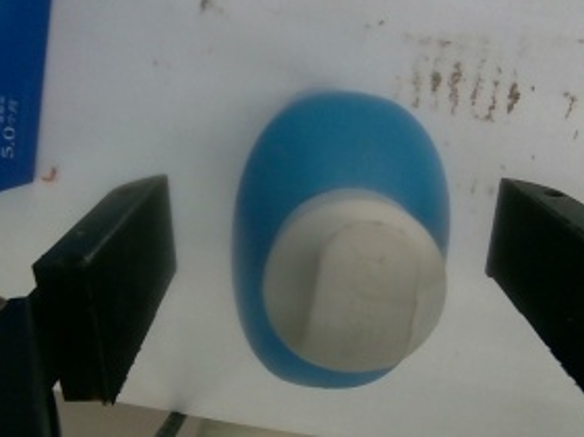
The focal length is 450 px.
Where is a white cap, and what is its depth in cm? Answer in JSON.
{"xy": [357, 274], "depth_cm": 7.0}
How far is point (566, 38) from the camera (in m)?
0.246
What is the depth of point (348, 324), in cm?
7.3
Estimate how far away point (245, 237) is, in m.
0.099
